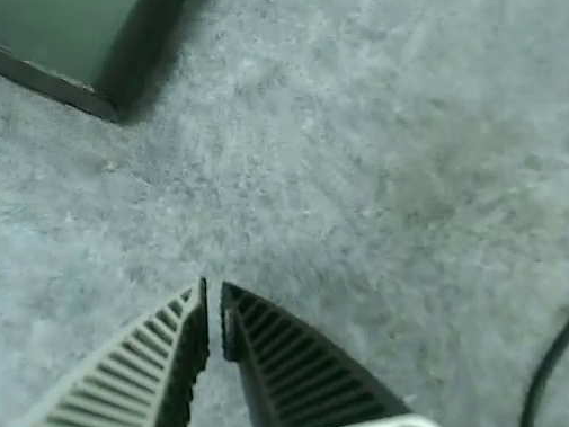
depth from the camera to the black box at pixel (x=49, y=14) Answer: approx. 5.1 inches
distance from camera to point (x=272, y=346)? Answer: approx. 3.9 inches
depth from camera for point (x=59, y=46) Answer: approx. 5.1 inches
